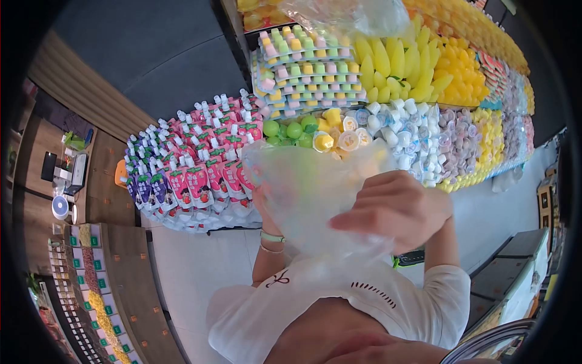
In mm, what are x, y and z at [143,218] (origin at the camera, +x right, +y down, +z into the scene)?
(-1630, 446, 1557)

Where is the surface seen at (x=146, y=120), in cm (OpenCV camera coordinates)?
(-45.8, -18.8, 43.8)

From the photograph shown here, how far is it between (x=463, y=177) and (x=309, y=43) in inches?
29.92

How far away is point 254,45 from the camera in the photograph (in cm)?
47.7

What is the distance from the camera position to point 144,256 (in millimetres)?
1266

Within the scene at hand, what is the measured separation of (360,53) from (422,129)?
29.8 cm

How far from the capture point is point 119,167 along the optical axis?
125.4cm

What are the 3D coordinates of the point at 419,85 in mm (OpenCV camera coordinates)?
(398, -287, 415)

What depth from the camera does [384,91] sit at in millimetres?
425

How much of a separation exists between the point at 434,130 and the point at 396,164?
0.618 ft

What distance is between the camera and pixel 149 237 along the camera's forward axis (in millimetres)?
1444

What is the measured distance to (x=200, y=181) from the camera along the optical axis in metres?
0.456

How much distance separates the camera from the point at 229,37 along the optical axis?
29.4 centimetres

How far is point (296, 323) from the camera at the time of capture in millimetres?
178

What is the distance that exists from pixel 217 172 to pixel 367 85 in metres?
0.467

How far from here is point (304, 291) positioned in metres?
0.244
